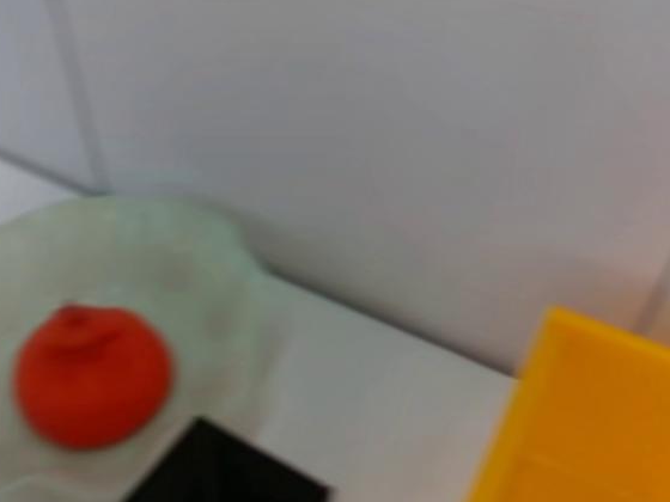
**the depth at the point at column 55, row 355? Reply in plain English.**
405 millimetres from the camera.

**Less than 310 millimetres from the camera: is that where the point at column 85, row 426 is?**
Nope.

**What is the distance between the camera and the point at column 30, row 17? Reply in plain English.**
497 millimetres from the camera.

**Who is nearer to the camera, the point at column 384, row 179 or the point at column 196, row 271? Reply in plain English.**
The point at column 384, row 179 sits closer.

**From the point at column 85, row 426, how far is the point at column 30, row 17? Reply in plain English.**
About 277 millimetres apart.

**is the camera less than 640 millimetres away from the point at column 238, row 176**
Yep.

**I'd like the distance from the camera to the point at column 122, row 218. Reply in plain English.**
It's roughly 505 millimetres from the lens.

